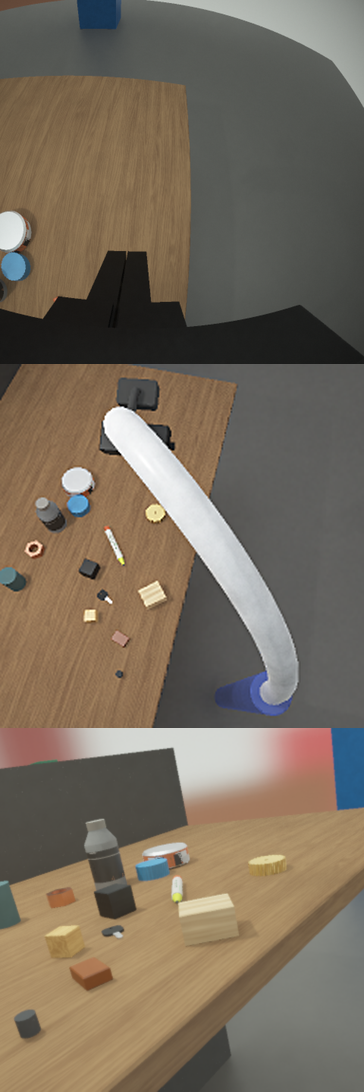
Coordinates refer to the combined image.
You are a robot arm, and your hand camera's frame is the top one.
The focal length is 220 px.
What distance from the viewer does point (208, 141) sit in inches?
68.46

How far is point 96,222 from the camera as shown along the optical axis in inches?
15.44

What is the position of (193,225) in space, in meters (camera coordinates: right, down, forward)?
(0.081, 0.283, 1.406)

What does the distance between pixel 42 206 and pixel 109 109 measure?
29.7 centimetres

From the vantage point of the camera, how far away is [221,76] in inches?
87.26

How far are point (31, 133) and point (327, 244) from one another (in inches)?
86.47

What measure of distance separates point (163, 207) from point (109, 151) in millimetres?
177

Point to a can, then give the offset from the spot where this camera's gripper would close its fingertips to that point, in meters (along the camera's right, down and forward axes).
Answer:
[11,232], offset (-0.272, 0.038, 0.156)

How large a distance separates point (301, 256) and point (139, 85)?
1.683m

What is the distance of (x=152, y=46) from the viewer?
7.302 feet

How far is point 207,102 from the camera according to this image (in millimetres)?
1946

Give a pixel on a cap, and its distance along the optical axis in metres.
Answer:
(15, 266), 0.289 metres

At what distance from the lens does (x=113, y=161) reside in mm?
458

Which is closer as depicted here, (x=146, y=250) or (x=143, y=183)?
(x=146, y=250)

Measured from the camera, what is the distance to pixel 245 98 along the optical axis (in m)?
2.126

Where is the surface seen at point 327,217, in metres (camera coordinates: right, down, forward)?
(1.406, 0.327, 1.753)

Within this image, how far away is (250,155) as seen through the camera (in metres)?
1.786
